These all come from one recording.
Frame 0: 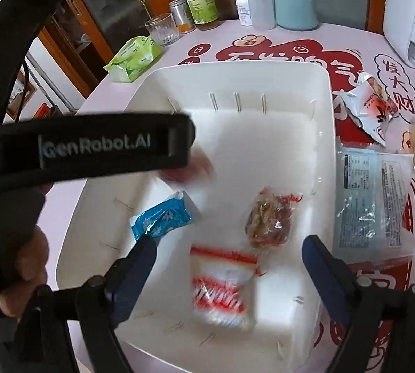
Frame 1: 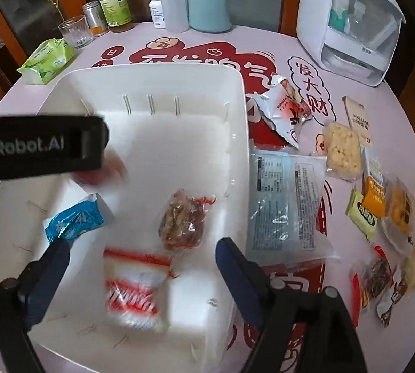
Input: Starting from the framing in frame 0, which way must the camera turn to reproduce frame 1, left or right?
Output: right
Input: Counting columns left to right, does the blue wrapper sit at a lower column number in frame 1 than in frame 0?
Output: yes
